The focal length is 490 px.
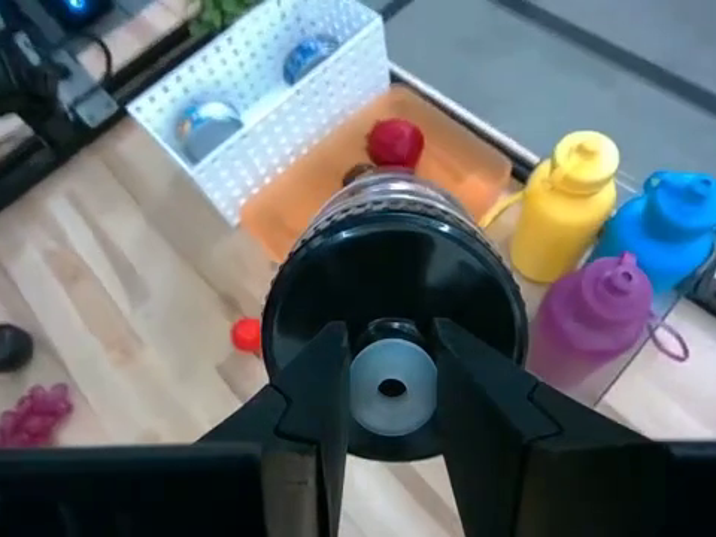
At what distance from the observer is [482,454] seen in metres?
0.077

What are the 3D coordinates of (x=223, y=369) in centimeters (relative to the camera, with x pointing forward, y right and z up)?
(53.8, -15.0, -11.2)

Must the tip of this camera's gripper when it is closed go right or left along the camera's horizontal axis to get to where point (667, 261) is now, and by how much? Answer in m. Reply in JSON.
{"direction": "right", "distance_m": 0.228}

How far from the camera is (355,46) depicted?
1.808 ft

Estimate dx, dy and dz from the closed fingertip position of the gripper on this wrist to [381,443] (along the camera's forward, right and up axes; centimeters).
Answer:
(0.5, -0.4, -2.3)

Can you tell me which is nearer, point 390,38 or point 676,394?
point 676,394

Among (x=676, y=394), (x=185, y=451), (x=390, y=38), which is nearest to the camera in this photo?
(x=185, y=451)

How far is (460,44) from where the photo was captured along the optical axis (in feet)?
6.125

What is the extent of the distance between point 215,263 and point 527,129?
1367mm

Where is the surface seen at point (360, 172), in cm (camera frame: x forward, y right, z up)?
(56.1, 0.2, 11.1)

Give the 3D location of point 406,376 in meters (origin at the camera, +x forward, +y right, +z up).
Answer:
(0.101, 0.010, -0.022)

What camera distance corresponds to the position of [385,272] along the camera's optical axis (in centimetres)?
11.6

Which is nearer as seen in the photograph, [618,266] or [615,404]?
[618,266]

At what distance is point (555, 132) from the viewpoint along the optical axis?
162.3cm

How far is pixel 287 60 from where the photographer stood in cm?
61.2

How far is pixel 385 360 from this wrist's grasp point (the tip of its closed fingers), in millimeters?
10

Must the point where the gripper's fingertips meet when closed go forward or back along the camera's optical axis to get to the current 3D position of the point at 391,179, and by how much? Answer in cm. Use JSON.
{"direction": "forward", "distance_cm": 4.9}

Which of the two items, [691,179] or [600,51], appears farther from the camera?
[600,51]

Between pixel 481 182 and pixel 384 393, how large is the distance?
1.696 ft

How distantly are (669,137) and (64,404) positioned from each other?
5.774 ft

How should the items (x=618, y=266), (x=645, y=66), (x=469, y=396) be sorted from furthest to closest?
(x=645, y=66) → (x=618, y=266) → (x=469, y=396)

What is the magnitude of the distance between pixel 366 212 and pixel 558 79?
1.866 m

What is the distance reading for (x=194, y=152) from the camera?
1.921 feet

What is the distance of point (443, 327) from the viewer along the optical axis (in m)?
0.102

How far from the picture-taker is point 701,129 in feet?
5.073

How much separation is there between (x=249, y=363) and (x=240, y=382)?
2.3cm

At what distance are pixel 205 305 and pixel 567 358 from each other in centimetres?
39.5
